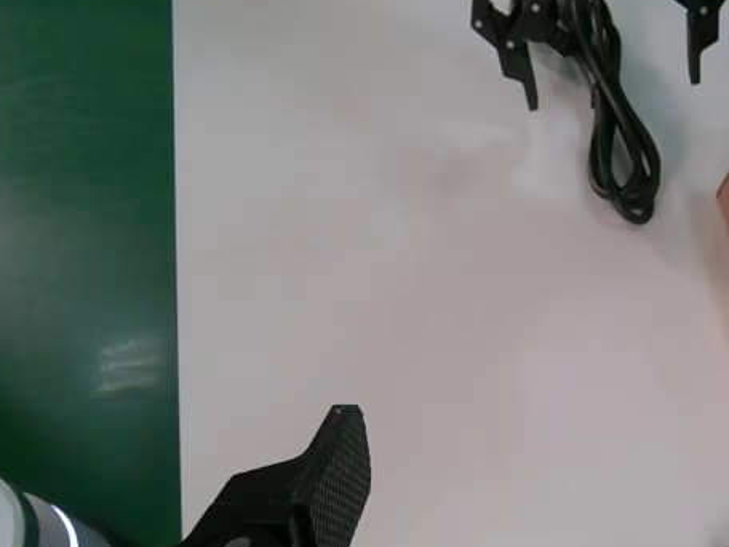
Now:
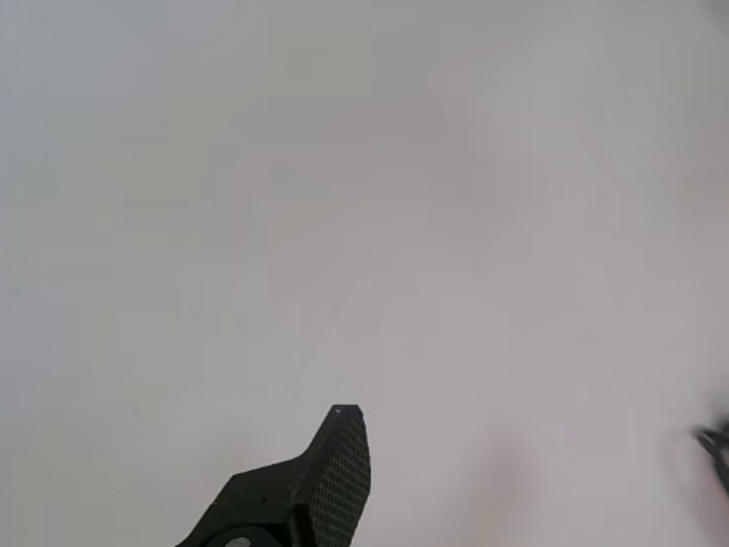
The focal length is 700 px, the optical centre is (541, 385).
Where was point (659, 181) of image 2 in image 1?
[642, 385]
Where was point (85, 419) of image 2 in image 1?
out of view
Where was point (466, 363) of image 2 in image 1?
[523, 542]
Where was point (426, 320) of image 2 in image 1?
[490, 515]
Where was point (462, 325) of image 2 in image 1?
[516, 515]
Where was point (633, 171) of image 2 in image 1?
[623, 381]
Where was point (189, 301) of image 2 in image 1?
hidden
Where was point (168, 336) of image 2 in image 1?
out of view
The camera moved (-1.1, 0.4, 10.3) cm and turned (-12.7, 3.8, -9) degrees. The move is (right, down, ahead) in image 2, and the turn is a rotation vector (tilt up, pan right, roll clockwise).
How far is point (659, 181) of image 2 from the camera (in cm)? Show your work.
In image 1: (642, 385)
Lens distortion: small
Corrected for the turn = (642, 385) rotated by (12.7, -3.8, 9) degrees = (608, 241)
Shift in y = 241 - 181 = 60 px
Pixels from centre = 241 - 385 = -144 px
Depth = (focal length * move down - pixels from centre * move ahead) / shift = (700 * 0.4 - (-144) * 10.3) / 60 = (280 - (-1483.2)) / 60 = 1763.2 / 60 = 29.4 cm
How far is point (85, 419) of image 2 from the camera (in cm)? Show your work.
In image 1: out of view, so can't triangulate
Depth by eye ~ 22.2 cm
